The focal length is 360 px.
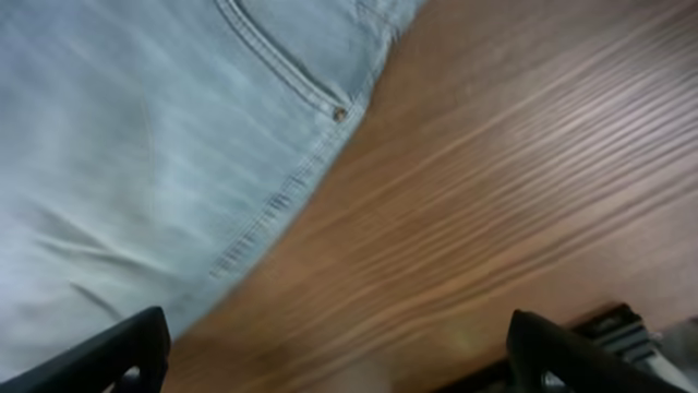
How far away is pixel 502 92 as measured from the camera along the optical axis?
0.758 feet

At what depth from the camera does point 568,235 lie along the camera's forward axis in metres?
0.283

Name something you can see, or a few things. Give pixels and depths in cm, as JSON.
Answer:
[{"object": "pocket rivet", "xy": [340, 114], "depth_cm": 23.2}, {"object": "shorts", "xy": [143, 143], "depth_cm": 23.4}]

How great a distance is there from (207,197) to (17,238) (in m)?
0.148

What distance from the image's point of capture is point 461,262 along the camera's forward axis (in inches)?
11.43

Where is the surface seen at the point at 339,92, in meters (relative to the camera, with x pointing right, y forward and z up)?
(-0.004, 0.226, 0.066)

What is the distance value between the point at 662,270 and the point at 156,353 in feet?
1.275

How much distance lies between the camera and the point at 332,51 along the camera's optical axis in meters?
0.215

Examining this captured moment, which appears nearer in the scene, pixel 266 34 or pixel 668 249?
pixel 266 34

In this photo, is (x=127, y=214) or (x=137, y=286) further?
(x=137, y=286)

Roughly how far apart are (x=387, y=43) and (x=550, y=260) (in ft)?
0.724

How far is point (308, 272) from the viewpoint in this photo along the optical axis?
28.7cm

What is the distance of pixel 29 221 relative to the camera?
0.837 feet

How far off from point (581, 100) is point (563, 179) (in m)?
0.058

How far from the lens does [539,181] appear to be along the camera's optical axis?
0.261 m

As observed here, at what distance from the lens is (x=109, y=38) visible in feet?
0.677

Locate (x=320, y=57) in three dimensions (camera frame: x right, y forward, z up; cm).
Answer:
(-1.6, 21.6, 8.4)

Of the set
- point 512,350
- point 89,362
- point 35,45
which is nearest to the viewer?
point 89,362
